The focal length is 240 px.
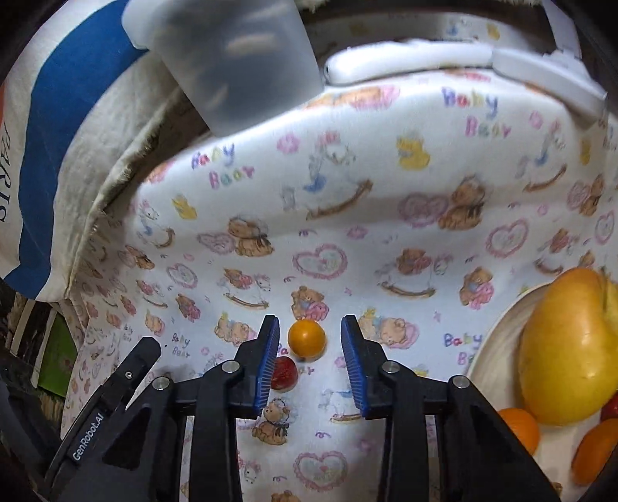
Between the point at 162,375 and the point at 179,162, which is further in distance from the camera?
the point at 162,375

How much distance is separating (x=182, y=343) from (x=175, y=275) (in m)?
0.077

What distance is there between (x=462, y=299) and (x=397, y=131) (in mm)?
129

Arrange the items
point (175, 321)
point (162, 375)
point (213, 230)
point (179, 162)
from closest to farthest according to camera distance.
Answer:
point (179, 162) → point (213, 230) → point (162, 375) → point (175, 321)

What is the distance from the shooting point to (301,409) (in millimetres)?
145

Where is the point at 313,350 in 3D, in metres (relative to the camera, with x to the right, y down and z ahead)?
(0.003, 0.063, 0.158)

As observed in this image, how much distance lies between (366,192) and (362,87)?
5.5 cm

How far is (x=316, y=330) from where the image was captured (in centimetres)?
16.0

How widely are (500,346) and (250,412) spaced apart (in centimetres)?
15.0

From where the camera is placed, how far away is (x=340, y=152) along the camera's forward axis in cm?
9.9

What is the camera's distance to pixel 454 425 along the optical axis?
5.0 centimetres

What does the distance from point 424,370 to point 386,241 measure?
92 mm

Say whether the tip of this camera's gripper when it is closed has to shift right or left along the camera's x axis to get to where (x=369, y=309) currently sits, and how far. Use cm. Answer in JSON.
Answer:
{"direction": "right", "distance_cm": 4.4}

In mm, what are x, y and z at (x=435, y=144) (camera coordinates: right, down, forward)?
(57, -53, 88)

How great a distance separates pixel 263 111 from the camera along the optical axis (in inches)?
4.00

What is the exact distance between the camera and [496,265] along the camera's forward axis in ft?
0.433

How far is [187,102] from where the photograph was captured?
12.7cm

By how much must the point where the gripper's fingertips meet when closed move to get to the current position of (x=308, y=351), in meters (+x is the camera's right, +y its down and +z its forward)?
(-0.002, 0.028, 0.029)

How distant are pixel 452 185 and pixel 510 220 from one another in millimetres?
54

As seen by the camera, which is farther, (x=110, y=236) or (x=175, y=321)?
(x=175, y=321)

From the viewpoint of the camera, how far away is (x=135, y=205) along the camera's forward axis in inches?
5.38

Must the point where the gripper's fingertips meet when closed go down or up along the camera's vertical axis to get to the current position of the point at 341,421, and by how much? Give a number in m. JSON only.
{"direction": "down", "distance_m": 0.071}

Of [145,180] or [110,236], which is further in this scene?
[110,236]

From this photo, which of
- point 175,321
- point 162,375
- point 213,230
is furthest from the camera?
point 175,321

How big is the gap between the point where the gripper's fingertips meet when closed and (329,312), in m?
0.054

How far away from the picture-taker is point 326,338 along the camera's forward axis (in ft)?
0.572

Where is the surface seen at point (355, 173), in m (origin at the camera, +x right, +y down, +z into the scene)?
(0.022, -0.041, 0.106)
